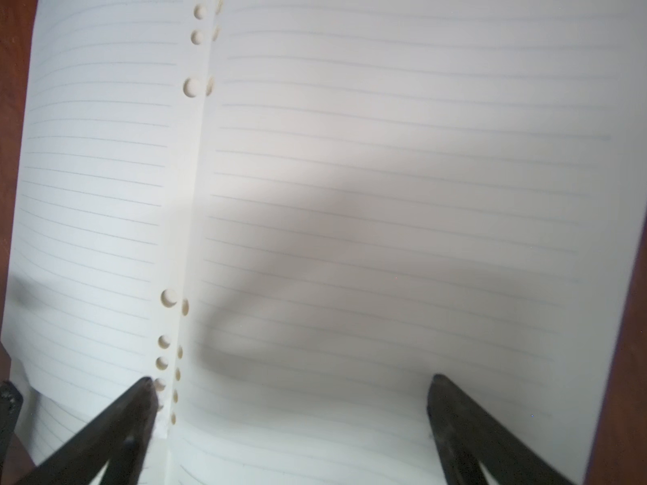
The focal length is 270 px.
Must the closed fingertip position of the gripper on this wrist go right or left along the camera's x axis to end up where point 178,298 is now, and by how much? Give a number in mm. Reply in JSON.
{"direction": "left", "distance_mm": 56}

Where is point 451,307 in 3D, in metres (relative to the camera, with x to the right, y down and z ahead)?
(0.043, 0.021, 0.100)

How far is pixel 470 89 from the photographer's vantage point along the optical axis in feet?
0.313

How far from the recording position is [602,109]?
0.092m

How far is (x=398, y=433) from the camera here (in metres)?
0.104

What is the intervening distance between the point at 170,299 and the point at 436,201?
11.5 centimetres

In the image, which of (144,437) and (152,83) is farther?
(152,83)

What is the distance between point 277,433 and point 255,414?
1.1 centimetres

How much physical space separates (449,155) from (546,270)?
46mm

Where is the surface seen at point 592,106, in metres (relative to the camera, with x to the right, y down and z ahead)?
(0.081, -0.039, 0.092)

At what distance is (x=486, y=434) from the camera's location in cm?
7.5

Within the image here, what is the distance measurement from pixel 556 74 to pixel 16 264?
270 millimetres

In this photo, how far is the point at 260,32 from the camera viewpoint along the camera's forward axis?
0.105 m

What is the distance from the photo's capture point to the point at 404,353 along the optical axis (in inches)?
4.05

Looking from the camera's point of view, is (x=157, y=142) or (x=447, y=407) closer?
(x=447, y=407)

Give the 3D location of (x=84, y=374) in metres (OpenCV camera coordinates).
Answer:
(-0.120, 0.062, 0.125)

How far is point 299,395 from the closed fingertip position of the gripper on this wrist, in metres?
0.017

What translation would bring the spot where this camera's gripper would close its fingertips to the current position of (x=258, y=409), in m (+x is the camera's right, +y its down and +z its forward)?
(-0.018, 0.016, 0.017)

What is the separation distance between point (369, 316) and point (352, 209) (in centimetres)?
3.8

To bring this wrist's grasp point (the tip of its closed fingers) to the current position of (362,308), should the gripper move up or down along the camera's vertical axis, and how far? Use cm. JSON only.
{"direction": "up", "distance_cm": 2.6}

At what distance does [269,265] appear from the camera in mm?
109

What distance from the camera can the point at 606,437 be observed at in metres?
0.097

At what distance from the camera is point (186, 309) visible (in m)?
0.116

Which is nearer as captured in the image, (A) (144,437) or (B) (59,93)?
(A) (144,437)

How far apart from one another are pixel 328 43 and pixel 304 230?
6.6 cm
